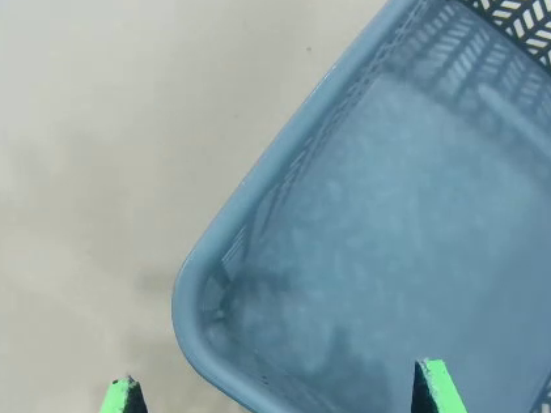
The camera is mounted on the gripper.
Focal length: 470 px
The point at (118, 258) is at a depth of 9.6 inches.
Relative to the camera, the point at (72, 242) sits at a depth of 9.5 inches.
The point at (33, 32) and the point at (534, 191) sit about 13.4 inches from each other.
